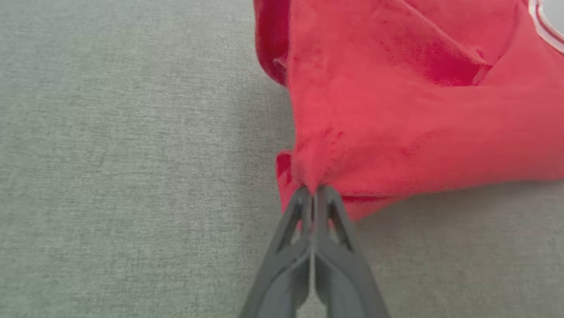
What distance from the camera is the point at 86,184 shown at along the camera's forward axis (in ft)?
0.54

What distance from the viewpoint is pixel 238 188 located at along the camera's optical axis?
175 mm

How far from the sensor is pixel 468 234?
7.21 inches

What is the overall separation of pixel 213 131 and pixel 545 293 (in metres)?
0.20

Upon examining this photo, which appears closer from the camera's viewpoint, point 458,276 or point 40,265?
point 40,265

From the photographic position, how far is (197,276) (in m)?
0.15

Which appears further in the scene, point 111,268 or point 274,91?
point 274,91

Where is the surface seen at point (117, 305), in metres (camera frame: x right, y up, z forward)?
(-0.063, -0.056, 0.136)

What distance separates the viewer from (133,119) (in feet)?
0.64

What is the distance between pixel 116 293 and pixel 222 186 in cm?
6.4

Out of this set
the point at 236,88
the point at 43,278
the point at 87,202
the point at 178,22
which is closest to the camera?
the point at 43,278

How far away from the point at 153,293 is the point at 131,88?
0.12 m

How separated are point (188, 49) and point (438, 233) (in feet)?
0.63

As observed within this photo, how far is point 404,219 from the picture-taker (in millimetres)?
180

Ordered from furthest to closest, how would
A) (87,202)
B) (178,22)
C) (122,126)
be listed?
(178,22), (122,126), (87,202)

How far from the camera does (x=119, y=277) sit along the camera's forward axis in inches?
5.58

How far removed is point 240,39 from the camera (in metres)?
0.27

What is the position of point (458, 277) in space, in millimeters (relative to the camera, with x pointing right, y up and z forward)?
(88, -59, 166)

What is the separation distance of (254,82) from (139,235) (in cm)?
12.1

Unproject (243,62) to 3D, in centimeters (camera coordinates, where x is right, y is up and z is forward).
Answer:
(-2.5, 6.4, 24.5)

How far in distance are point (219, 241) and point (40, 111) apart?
0.12 m

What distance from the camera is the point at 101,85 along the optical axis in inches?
8.16
